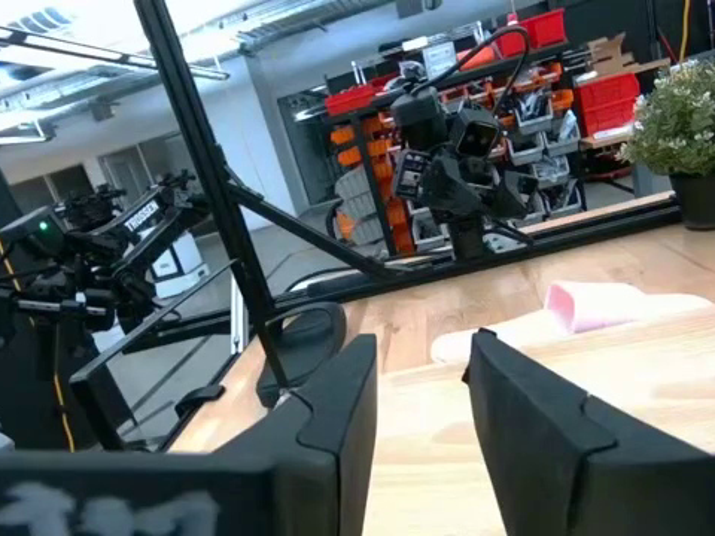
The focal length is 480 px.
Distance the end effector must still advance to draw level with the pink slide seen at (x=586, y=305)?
Roughly 29.1 cm.
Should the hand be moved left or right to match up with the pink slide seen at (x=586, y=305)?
Right.
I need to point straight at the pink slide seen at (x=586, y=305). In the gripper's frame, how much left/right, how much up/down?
17.6 cm to the right / 12.2 cm down.
